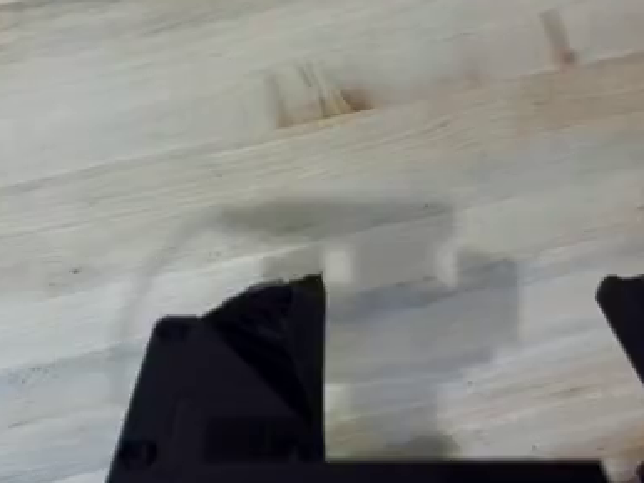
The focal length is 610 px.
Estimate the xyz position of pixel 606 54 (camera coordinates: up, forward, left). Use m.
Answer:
(0.148, 0.480, -0.224)

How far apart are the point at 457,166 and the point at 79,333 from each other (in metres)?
0.322

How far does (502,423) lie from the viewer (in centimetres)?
47.7

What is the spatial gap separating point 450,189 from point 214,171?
0.185 metres

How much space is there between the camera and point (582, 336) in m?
0.478

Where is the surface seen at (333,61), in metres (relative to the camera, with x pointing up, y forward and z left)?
(0.141, 0.477, -0.009)

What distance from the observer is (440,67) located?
47.8cm

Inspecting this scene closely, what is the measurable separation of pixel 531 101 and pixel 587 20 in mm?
78

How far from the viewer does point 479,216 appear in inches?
18.81

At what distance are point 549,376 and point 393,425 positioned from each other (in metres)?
0.128

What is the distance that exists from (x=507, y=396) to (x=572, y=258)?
121mm

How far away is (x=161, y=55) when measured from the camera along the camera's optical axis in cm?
47.5

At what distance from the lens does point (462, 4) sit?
18.84 inches

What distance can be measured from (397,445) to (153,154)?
296 millimetres

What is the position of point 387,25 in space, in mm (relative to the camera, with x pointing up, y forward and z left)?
(169, 478, -51)

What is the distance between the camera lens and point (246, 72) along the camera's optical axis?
0.476m

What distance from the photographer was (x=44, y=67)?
47.3 centimetres

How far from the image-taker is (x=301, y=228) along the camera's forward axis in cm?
47.6
